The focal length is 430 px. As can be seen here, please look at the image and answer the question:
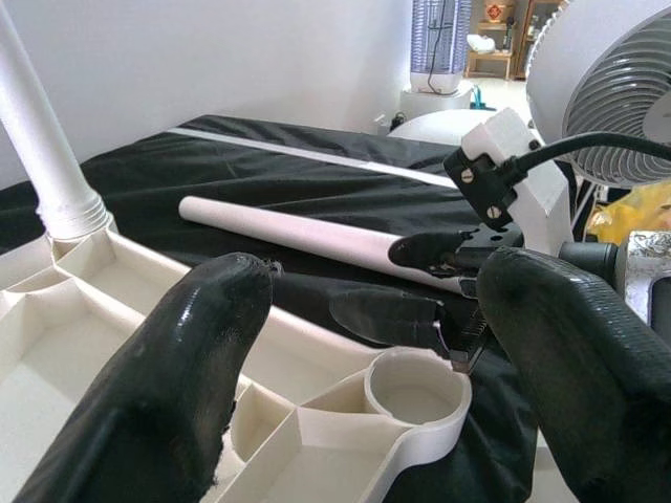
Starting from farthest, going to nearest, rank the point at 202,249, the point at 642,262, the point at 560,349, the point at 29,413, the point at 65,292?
the point at 202,249 → the point at 65,292 → the point at 29,413 → the point at 642,262 → the point at 560,349

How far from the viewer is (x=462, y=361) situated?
0.683 ft

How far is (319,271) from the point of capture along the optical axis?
1.170ft

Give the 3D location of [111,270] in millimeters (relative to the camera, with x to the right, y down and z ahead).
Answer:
(-175, 15, 328)

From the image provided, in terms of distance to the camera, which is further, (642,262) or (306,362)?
(306,362)

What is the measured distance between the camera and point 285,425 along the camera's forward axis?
19.5 cm

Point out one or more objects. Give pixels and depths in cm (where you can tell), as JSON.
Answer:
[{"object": "empty round socket", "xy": [417, 394], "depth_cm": 22.7}, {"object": "fan", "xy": [608, 74]}]

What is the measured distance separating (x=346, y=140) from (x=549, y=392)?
611mm

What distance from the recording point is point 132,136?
63.9cm

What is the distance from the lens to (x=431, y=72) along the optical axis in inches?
54.50

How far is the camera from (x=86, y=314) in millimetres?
287

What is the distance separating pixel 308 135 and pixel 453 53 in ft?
2.916

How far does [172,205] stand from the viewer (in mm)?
452

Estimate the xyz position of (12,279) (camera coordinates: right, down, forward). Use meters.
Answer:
(-0.226, 0.019, 0.293)

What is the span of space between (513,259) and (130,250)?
312 millimetres

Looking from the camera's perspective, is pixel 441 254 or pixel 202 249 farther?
pixel 202 249

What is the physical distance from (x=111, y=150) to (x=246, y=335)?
0.629m

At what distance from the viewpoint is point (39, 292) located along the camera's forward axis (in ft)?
0.921
